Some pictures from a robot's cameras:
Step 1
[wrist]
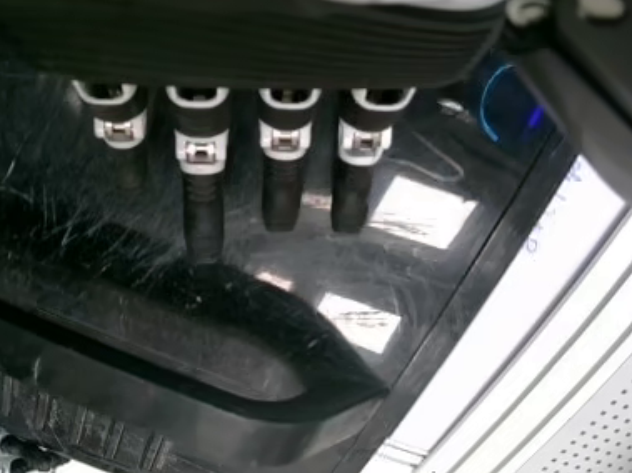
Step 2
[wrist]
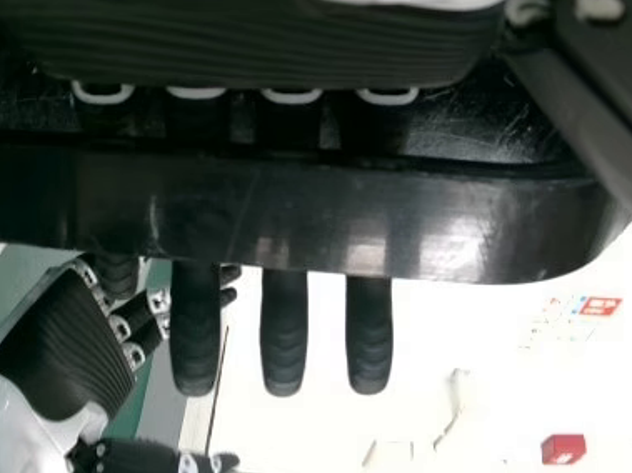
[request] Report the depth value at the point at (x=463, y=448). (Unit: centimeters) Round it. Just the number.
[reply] 84
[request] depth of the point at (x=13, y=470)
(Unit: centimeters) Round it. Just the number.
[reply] 22
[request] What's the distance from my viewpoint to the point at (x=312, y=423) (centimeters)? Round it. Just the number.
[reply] 82
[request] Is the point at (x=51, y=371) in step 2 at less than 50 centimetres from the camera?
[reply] yep
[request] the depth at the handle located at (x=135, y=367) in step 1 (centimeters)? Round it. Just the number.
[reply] 22
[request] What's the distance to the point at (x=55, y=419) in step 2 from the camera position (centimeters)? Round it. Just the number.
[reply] 24
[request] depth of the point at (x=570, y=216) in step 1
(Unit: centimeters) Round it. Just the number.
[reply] 55
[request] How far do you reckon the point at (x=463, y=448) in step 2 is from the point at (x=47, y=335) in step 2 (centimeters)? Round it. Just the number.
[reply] 72
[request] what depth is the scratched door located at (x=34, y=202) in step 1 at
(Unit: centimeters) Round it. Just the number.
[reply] 22
